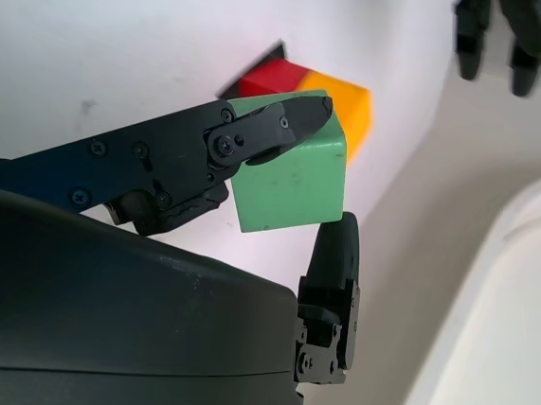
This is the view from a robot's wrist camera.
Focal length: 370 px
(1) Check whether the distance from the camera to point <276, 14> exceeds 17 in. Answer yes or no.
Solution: no
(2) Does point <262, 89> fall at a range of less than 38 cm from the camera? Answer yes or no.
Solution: yes
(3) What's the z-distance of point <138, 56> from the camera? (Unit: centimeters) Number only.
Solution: 21.0
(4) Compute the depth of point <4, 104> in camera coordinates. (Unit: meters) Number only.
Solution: 0.168
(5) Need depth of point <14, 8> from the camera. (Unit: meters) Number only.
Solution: 0.154
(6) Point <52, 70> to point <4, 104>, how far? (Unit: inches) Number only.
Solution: 1.1
